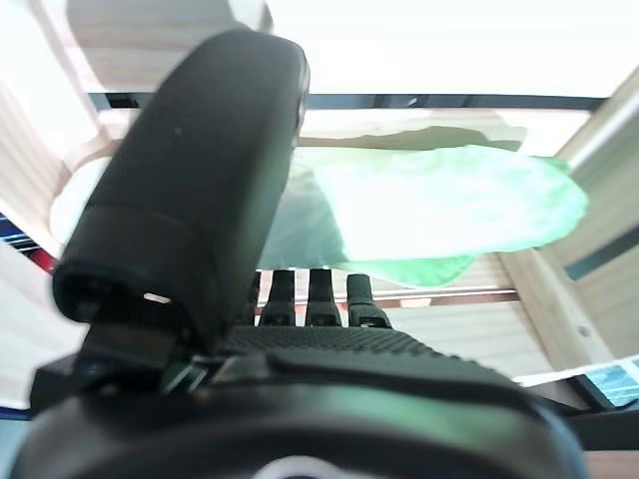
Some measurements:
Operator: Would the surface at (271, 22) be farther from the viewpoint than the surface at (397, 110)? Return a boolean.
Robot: false
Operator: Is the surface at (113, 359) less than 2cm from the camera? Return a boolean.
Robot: false
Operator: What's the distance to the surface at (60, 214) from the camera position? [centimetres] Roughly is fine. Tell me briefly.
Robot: Relative to the camera, the surface at (60, 214) sits at a depth of 15cm.
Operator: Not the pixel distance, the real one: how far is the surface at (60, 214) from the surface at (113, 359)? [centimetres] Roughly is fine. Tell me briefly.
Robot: Taking depth into account, the surface at (60, 214) and the surface at (113, 359) are 14cm apart.
